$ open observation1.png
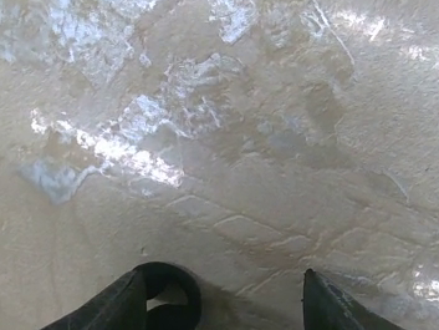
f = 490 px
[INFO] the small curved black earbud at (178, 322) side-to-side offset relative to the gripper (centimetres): 1.5 to the left
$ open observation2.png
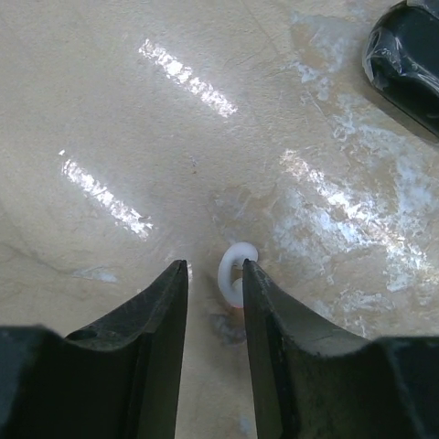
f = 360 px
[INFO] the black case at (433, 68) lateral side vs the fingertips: right
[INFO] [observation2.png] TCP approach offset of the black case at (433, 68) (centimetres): 4.3
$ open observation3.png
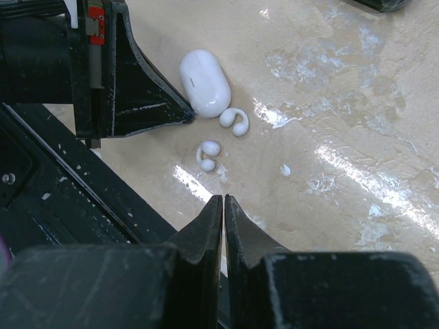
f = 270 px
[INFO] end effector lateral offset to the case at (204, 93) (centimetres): 1.7 to the left
